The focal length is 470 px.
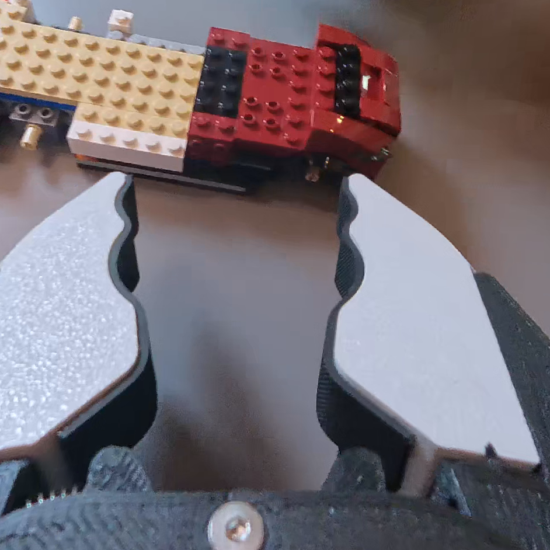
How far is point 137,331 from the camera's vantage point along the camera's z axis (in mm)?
79

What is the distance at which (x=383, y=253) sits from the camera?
98mm

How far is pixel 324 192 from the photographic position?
18.7cm

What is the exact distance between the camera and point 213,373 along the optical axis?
0.157m

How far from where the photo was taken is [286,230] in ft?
0.585

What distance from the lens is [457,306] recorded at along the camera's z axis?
88 mm

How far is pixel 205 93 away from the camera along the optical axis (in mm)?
160

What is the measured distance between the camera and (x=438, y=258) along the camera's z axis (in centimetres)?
9.8
